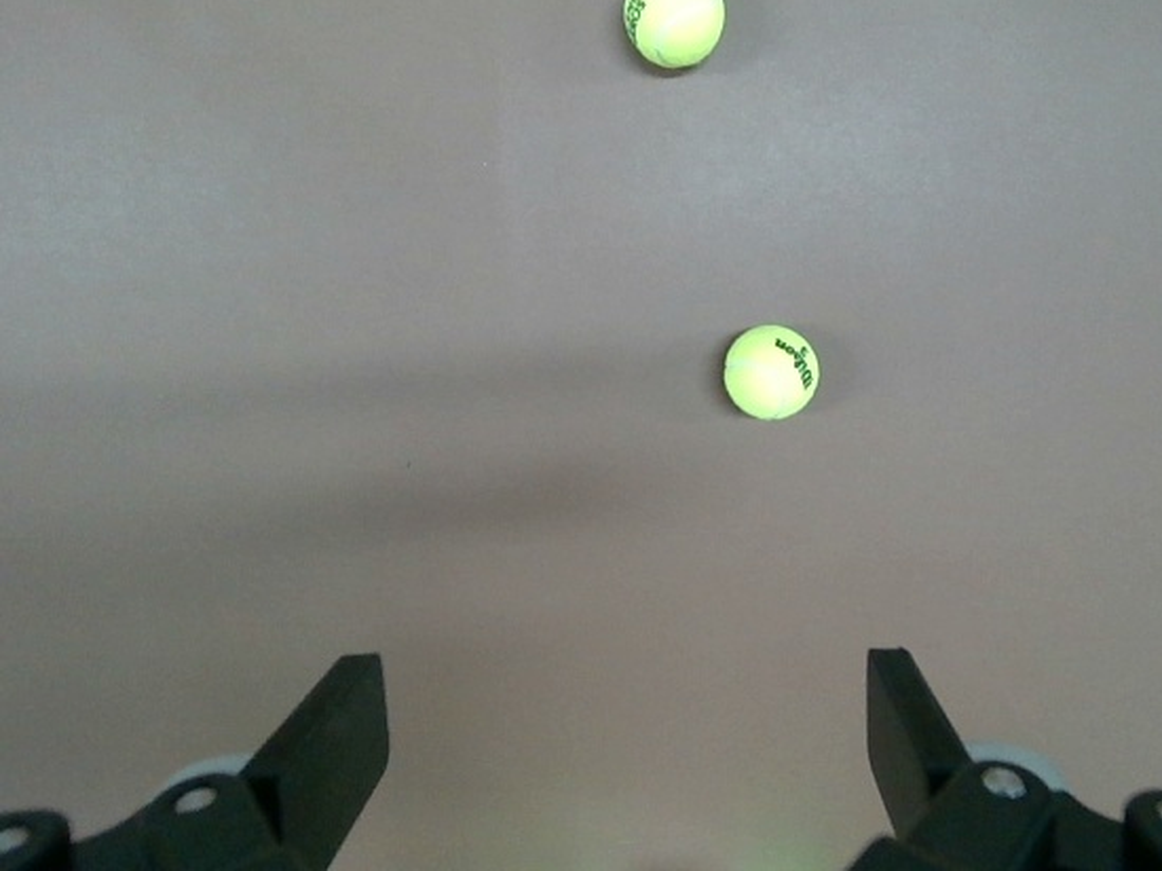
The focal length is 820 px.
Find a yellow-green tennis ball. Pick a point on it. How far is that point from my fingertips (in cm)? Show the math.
Where the fingertips would meet: at (627, 664), depth ≈ 16.4 cm
Yellow-green tennis ball: at (672, 5), depth ≈ 52.6 cm
Ahead = object depth − fingertip depth = 52.6 − 16.4 = 36.2 cm
Right of the fingertips ≈ 0.6 cm
Down from the fingertips ≈ -29.3 cm
Distance = √(ahead² + right² + down²) = √(36.2² + 0.6² + (-29.3)²) = 46.6 cm
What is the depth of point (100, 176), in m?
0.59
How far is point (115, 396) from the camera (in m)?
0.62
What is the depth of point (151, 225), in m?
0.60
